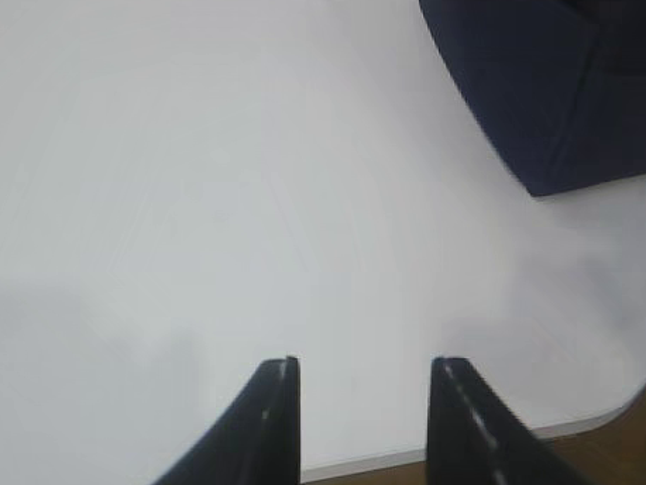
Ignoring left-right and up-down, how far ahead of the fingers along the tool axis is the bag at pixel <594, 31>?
23.9 cm
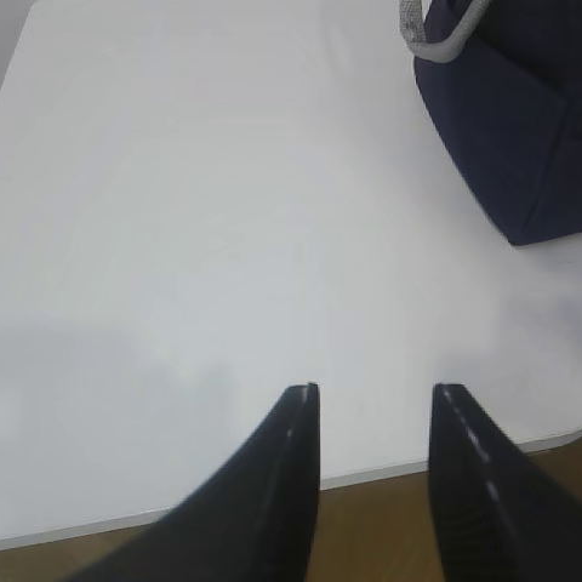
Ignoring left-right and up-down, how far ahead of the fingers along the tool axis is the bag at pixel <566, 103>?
24.0 cm
